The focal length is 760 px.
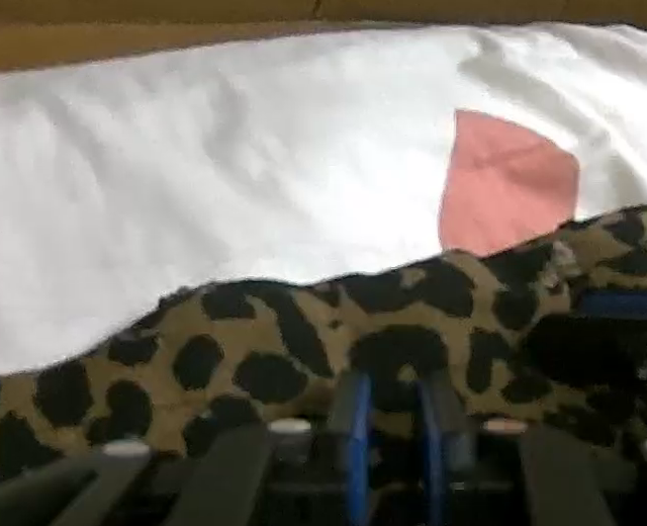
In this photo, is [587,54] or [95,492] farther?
[587,54]

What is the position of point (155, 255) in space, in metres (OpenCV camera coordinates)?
(-0.046, -0.002, 0.206)

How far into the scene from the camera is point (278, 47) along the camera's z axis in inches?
10.45

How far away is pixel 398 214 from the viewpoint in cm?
22.7

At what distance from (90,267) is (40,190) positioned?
0.102 ft

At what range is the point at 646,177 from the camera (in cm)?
25.1

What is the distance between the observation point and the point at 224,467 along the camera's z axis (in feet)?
0.307

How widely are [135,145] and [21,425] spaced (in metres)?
0.102

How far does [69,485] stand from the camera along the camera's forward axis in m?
0.090

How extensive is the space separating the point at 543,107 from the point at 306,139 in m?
0.093

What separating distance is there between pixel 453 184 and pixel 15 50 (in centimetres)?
17.5

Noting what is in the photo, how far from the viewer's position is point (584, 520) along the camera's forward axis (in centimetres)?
7.6

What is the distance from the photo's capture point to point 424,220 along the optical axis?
8.98 inches

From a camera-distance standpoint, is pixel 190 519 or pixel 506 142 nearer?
pixel 190 519

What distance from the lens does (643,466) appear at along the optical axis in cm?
8.8

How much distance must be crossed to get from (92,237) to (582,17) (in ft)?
0.774

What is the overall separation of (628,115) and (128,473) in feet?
0.790

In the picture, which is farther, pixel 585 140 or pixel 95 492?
pixel 585 140

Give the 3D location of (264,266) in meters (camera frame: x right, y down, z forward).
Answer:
(-0.016, 0.001, 0.206)

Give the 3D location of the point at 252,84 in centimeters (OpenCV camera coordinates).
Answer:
(-2.5, -6.0, 25.0)

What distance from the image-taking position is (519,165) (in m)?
0.250
